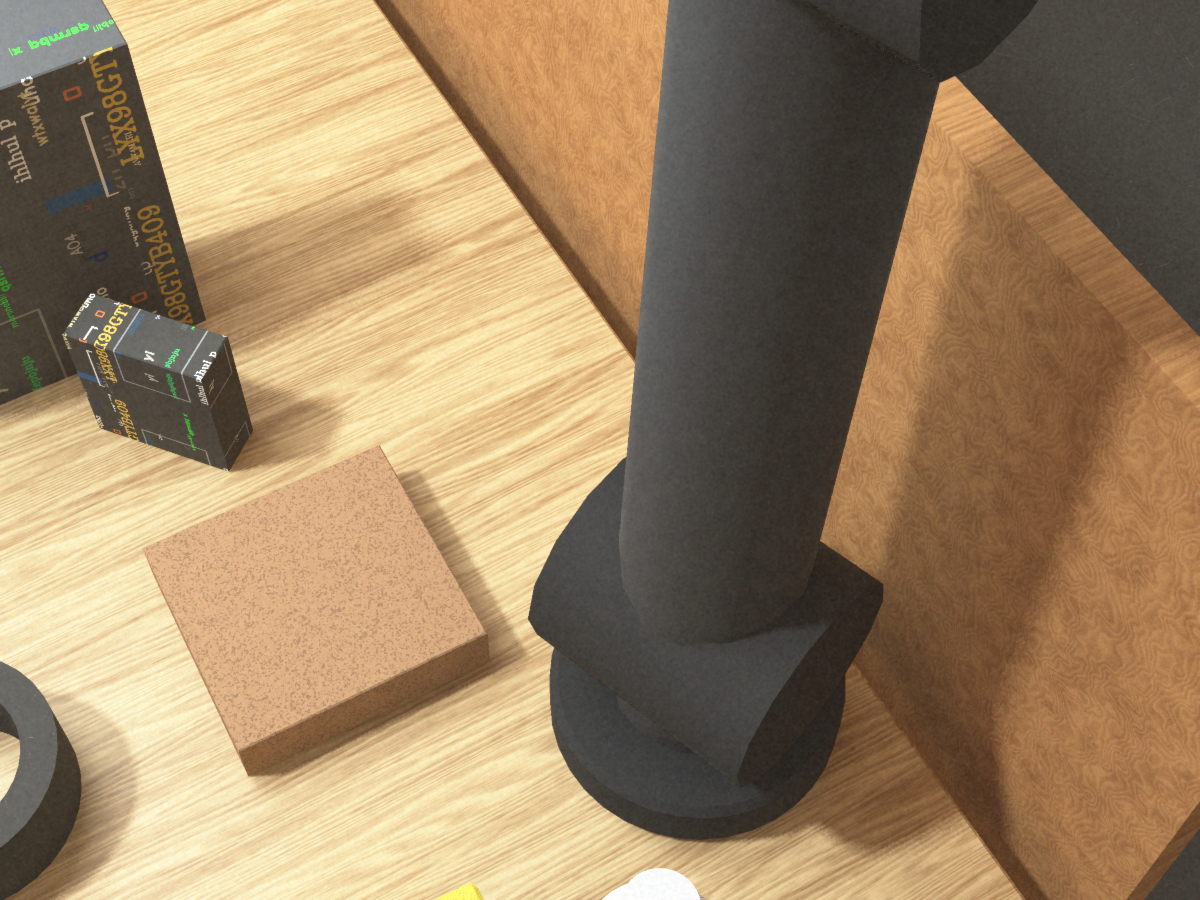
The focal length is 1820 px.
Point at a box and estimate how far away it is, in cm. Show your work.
Pixel: (160, 381)
Endpoints: (69, 350), (247, 411)
Span in pixels = sqrt((247 - 69)^2 + (411 - 350)^2) = 188 px
Actual span: about 9.5 cm
Depth = focal length * actual span / span in pixels = 1820 * 9.5 / 188 = 92.0 cm
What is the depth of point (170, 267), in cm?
97.3
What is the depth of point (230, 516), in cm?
91.7
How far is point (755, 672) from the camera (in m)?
0.747
